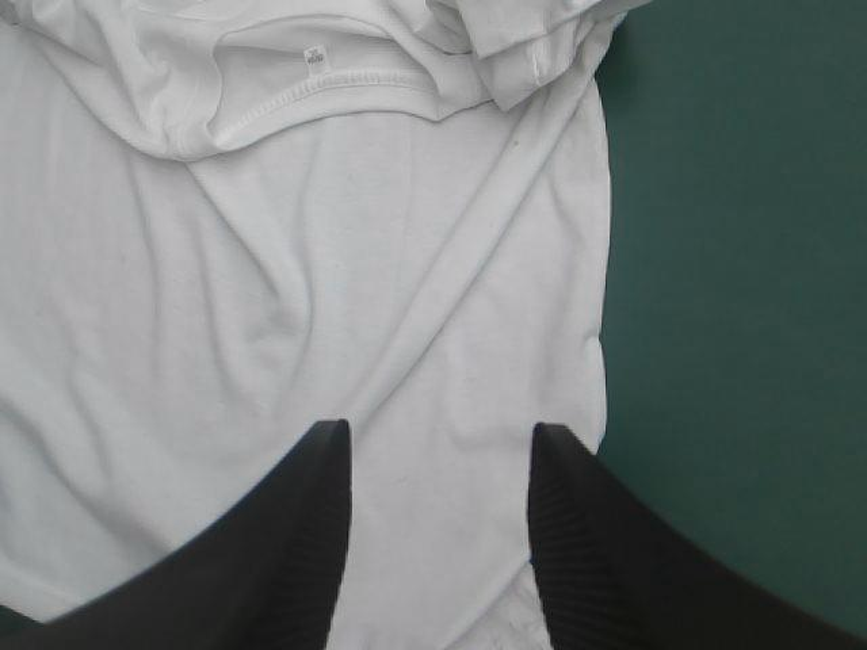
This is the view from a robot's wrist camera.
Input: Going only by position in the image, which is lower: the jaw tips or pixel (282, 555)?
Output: In the image, pixel (282, 555) appears lower than the jaw tips.
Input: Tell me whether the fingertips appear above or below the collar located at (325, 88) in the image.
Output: The fingertips appear below the collar located at (325, 88) in the image.
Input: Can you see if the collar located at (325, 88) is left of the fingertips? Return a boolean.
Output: true
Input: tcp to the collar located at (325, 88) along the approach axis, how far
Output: It's 32.9 cm.
